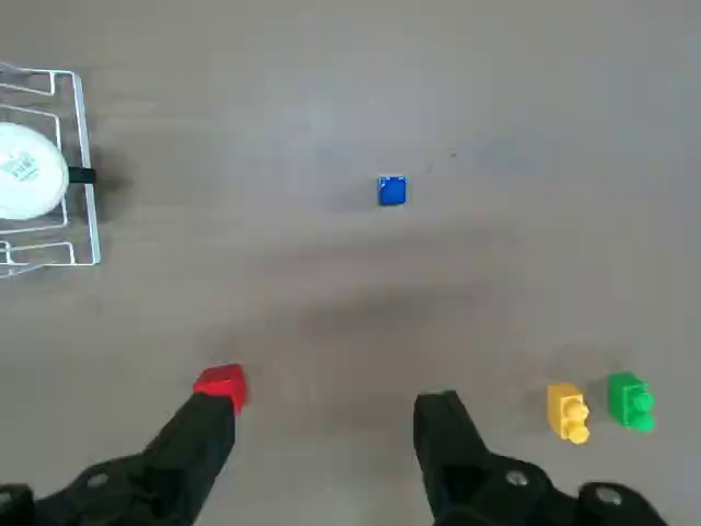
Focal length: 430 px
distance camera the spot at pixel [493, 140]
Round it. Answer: It's about 52 centimeters away.
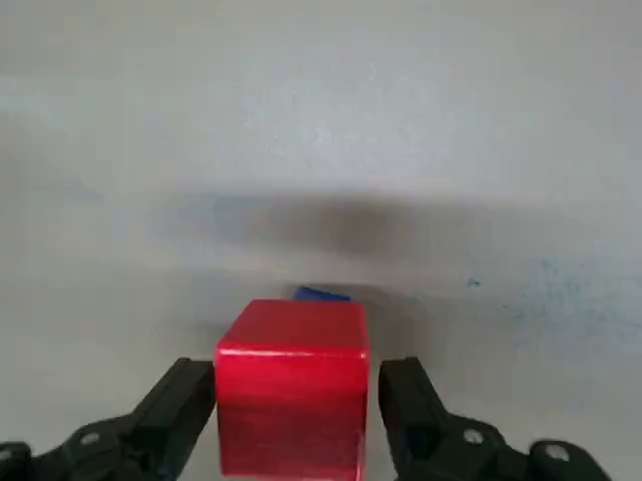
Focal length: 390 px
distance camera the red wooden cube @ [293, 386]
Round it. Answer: It's about 12 centimeters away.
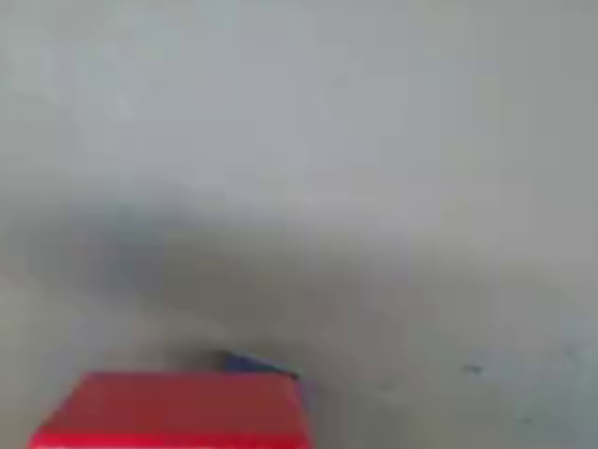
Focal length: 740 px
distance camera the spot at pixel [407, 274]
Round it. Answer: It's about 30 centimeters away.
